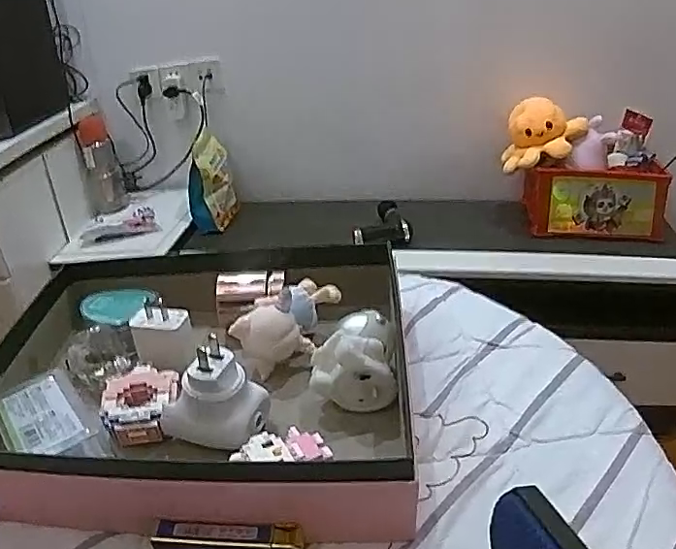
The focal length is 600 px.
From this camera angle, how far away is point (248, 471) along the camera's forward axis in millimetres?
270

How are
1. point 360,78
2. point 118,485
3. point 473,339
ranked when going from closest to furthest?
point 118,485
point 473,339
point 360,78

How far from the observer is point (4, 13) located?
1140 millimetres

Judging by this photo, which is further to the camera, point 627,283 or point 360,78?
point 360,78

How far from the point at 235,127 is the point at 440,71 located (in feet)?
1.75

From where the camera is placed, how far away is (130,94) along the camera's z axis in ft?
4.79

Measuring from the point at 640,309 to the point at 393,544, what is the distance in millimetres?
1090

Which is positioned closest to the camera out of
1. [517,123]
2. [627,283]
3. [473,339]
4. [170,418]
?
[170,418]

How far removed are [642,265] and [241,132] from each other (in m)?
1.01

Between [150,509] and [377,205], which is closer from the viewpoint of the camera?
[150,509]

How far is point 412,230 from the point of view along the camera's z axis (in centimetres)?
134.0

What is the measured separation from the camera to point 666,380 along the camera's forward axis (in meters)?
1.20

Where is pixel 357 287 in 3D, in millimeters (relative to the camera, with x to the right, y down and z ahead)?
(16, 10, 479)

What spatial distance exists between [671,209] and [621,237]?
12.14 inches

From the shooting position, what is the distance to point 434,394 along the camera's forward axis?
0.39 meters

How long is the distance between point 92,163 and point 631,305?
132.4cm

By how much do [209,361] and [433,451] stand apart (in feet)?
0.47

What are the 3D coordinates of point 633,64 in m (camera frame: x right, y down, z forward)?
(0.735, -0.513, 1.271)

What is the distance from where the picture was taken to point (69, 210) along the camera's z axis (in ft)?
4.52

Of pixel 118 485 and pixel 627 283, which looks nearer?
pixel 118 485

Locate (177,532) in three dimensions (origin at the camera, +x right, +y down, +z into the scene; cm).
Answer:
(-8.0, 13.3, 28.1)

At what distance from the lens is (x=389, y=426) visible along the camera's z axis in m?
0.36

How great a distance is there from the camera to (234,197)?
4.906 feet
